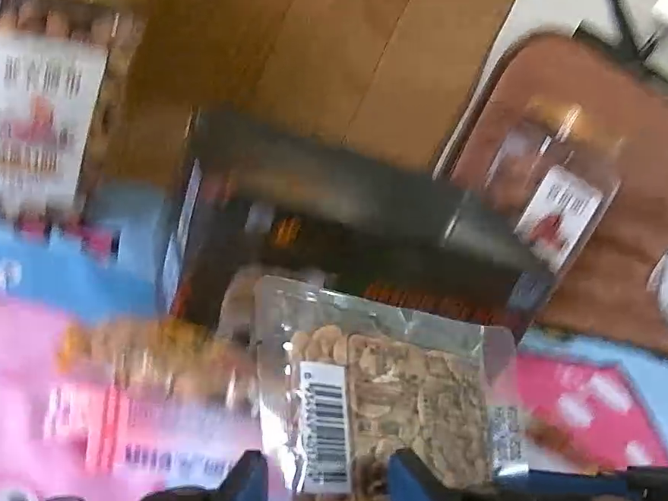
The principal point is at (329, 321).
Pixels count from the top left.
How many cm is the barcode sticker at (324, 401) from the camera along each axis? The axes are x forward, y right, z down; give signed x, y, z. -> (16.1, -0.3, 2.0)
